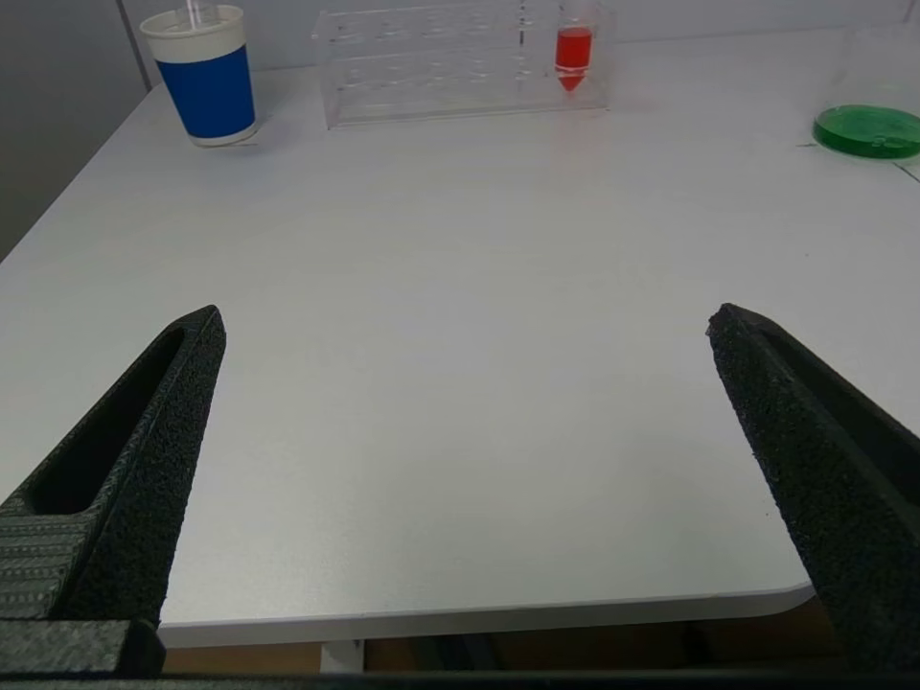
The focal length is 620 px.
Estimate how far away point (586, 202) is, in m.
0.41
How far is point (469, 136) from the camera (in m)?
0.50
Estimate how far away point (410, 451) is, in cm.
26.5
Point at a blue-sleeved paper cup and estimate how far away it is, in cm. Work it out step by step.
Location: (205, 73)
Endpoints: (168, 91), (247, 55)
Size in pixels = √((247 − 168)² + (91 − 55)²) = 87 px
Actual size ≈ 7.0 cm
Depth = focal length × actual size / size in pixels = 620 × 7.0 / 87 = 49.9 cm
